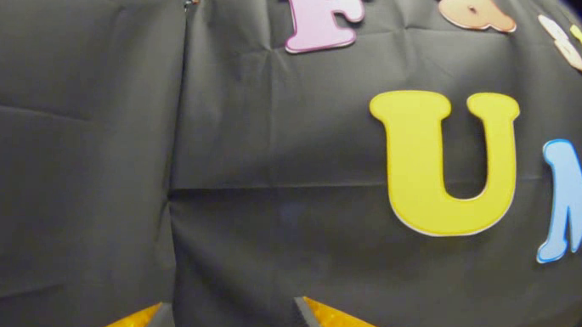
Input: I want to know how far point 138,21 is from the camera.
Output: Around 61.2 cm
Input: Distance of point 278,163 from the lens?
Output: Around 60.7 cm
Input: camera to point 3,149 distance pls
Output: Around 26.6 cm
Input: Is point 171,222 nearer to the point the photo was taken from than point 426,84?
Output: Nope
Input: How far apart are point 3,149 and point 278,163 in real space, point to point?
Output: Around 56.7 cm
Input: What is the distance between the camera and point 330,40?
Output: Around 64.6 cm
Input: What's the distance from my viewpoint to point 310,131?
Output: Around 60.2 cm
